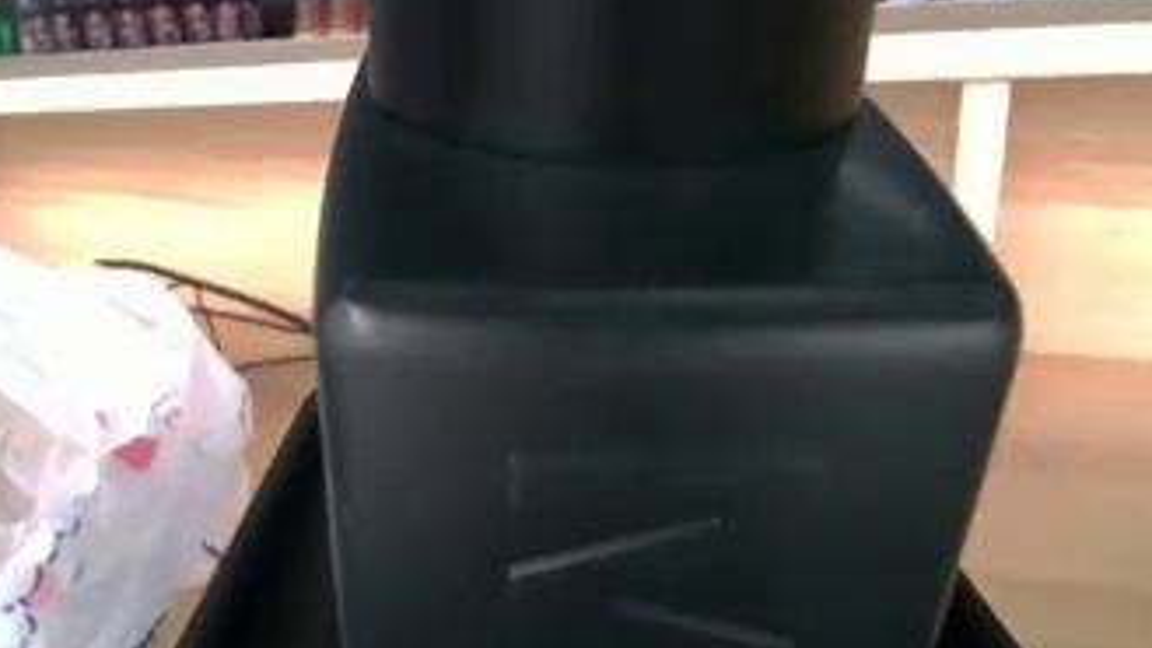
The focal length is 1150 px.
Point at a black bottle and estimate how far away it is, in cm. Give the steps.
Location: (670, 302)
Opposite edges: (323, 385), (1006, 385)
Apparent span = 1006 − 323 = 683 px
Physical span ≈ 3.5 cm
Distance from the camera = focal length × physical span / apparent span = 1150 × 3.5 / 683 = 5.9 cm
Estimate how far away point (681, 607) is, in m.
0.065
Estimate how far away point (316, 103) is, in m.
0.700
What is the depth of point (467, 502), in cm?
6.1
